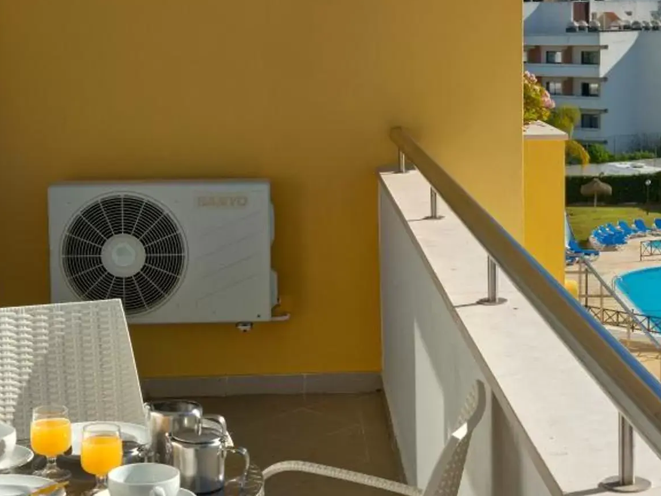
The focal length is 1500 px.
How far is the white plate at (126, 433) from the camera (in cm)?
283.0
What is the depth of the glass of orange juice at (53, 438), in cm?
268.4
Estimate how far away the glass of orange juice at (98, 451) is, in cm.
257.2
